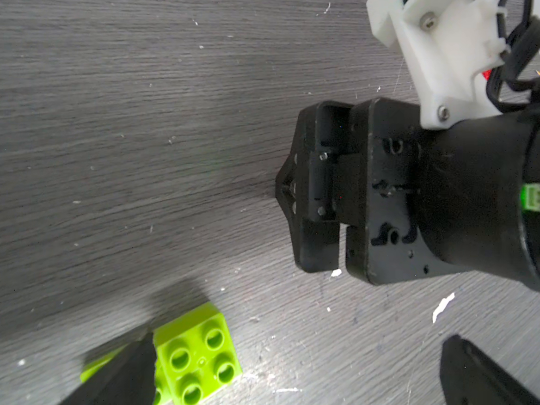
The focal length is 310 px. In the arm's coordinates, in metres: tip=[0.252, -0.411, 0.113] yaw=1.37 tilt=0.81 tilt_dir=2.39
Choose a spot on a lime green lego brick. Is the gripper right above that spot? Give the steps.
Lime green lego brick: pixel (199, 361)
Going straight down, the gripper lands at: (227, 319)
Offset right in the image: about -0.013 m
Offset up in the image: about -0.016 m
Image right, in the arm's axes = (cos(yaw), sin(yaw)) = (cos(1.37), sin(1.37)) = (0.199, 0.980)
Image up, in the arm's axes = (-sin(yaw), cos(yaw)) = (-0.980, 0.199)
Move = offset right * image right + offset up * image up = -0.013 * (0.199, 0.980) + (-0.016) * (-0.980, 0.199) = (0.013, -0.016) m
Goal = tip + move = (0.252, -0.411) + (0.013, -0.016) = (0.265, -0.427) m
Length of the move = sqrt(0.013^2 + (-0.016)^2) = 0.021 m
Lined up (within 0.02 m)? 0.021 >= 0.02, so no
